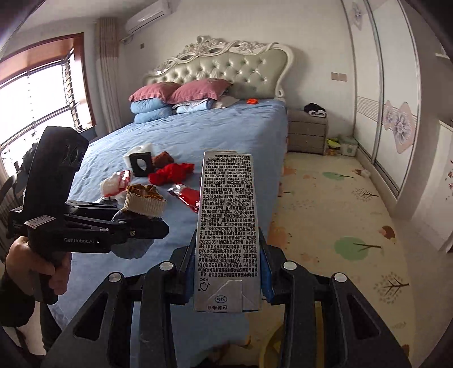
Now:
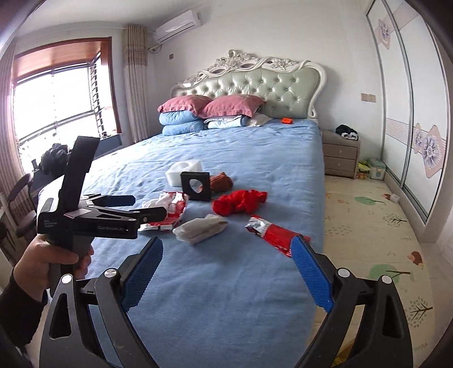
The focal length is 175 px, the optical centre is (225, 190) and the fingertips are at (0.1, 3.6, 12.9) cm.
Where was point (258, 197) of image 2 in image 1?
[186, 168]
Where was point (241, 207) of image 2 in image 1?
[170, 177]
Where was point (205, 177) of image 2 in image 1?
[148, 156]
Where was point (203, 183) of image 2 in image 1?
[146, 161]
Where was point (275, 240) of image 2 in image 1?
[186, 199]
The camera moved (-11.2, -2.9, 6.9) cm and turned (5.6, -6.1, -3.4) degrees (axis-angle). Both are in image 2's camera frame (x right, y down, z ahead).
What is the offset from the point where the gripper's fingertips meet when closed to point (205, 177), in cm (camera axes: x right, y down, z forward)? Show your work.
Match in image 1: (148, 156)
Lens distortion: too large to triangulate
Depth ≈ 37.8 cm
Right of the camera = (x − centre x) × depth ÷ focal length = (205 − 225) × 37.8 ÷ 175 = -4.3 cm
Down from the camera = (y − centre y) × depth ÷ focal length = (177 − 190) × 37.8 ÷ 175 = -2.8 cm
From the fingertips = (right, down, depth) − fingertips = (-4.3, -2.8, 37.8) − (0.1, 3.6, 12.9) = (-4.4, -6.4, 24.9) cm
Between the fingers? no
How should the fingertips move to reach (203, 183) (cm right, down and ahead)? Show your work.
Match in image 1: (146, 161)
Lens distortion: too large to triangulate
Depth ≈ 38.4 cm
Right of the camera ≈ -4.9 cm
Down from the camera ≈ -1.7 cm
From the fingertips = (right, down, depth) − fingertips = (-4.9, -1.7, 38.4) − (0.1, 3.6, 12.9) = (-5.0, -5.3, 25.5) cm
Between the fingers? no
